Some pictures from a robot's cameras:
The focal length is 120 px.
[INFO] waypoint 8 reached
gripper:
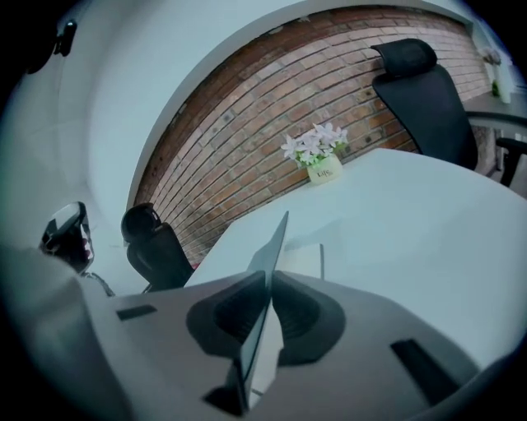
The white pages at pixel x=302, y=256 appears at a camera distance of 7.8 inches.
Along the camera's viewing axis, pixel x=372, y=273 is 4.4 inches out.
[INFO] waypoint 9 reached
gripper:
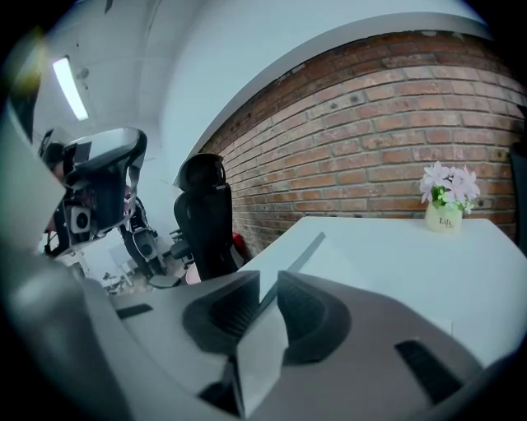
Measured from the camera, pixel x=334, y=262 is 10.4 inches away.
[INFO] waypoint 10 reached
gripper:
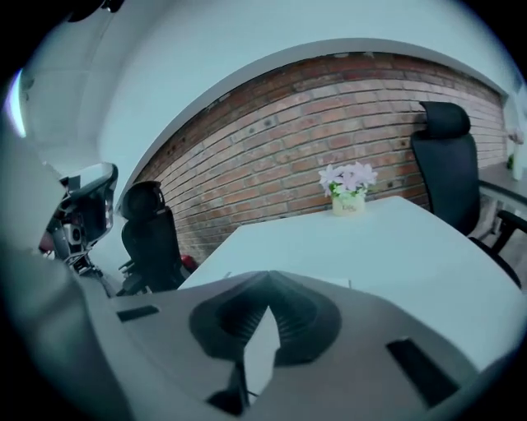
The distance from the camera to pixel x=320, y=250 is 12.2 inches.
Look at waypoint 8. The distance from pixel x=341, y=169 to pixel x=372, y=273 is 14.5 inches.
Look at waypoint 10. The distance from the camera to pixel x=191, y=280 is 13.2 inches.
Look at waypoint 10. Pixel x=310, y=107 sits 17.2 inches from the camera.
